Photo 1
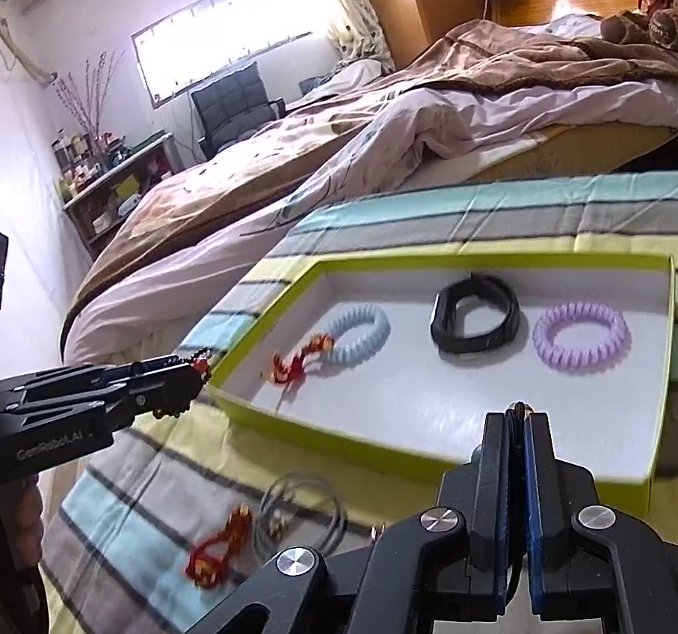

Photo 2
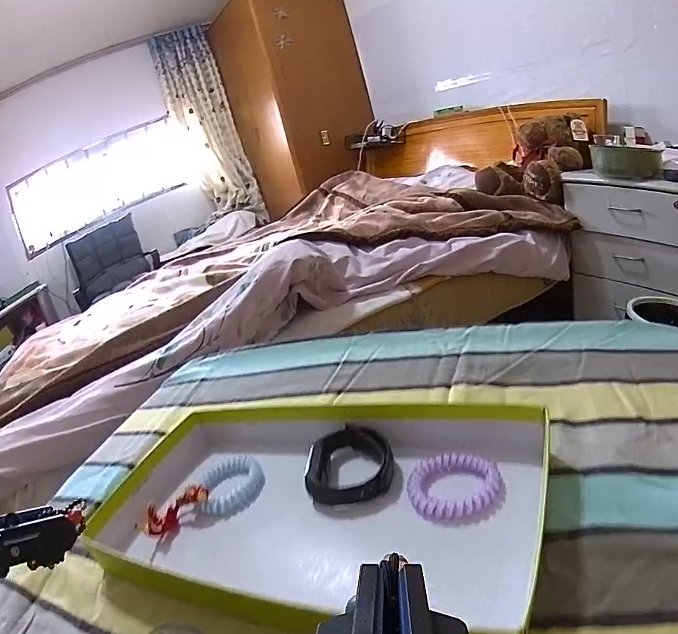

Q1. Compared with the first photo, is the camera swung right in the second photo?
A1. yes

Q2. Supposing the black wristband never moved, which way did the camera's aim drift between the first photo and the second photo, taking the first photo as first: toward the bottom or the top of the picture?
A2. the top

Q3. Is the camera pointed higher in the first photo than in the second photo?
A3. no

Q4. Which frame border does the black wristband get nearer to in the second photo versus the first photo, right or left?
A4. left

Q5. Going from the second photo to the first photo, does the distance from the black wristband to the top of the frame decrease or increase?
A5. decrease

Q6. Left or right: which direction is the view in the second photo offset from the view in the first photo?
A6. right

